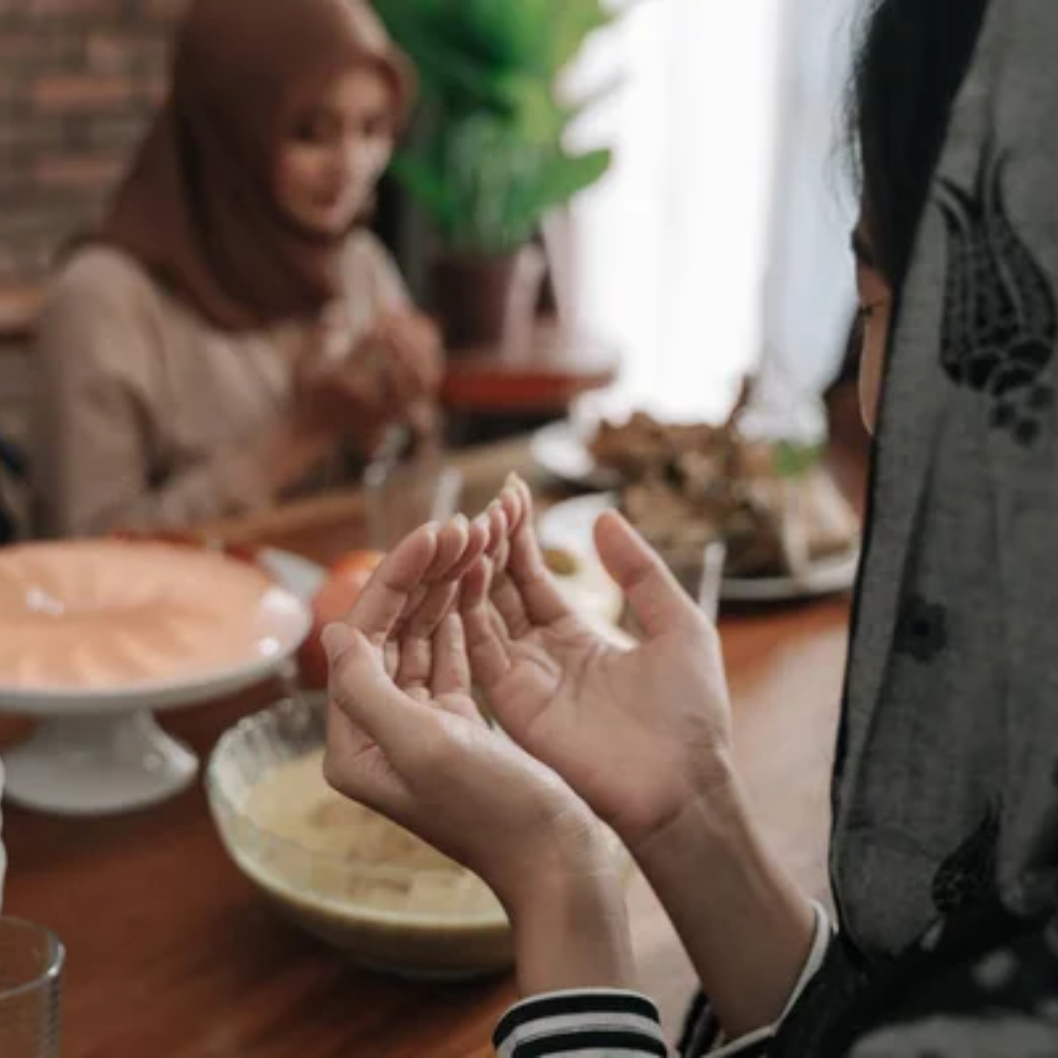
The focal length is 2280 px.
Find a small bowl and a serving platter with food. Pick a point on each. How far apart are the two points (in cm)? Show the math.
Small bowl: pixel (350, 884), depth ≈ 125.1 cm
Serving platter with food: pixel (715, 506), depth ≈ 180.3 cm
Offset in the image plane ≈ 35.8 cm
Depth offset = 180.3 - 125.1 = 55.2 cm
Straight-line distance = √(offset in the image plane² + depth offset²) = √(35.8² + 55.2²) = 65.8 cm
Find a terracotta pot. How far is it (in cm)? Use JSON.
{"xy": [474, 297], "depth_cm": 335.2}
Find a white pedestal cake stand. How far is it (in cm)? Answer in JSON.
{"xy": [117, 726], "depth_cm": 146.4}
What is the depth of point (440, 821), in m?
1.16
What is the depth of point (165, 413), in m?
2.28
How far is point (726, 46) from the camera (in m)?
3.45
